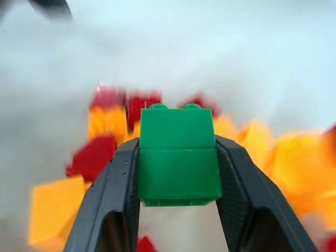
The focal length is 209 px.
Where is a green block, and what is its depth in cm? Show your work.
Location: (178, 154)
Opposite edges: (179, 150), (180, 205)
Span in pixels = √((180 - 179)² + (205 - 150)²) = 55 px
True span ≈ 2.3 cm
Distance = focal length × true span / span in pixels = 209 × 2.3 / 55 = 8.7 cm
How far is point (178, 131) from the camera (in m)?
0.088
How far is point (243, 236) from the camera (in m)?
0.063
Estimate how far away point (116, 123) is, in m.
0.162
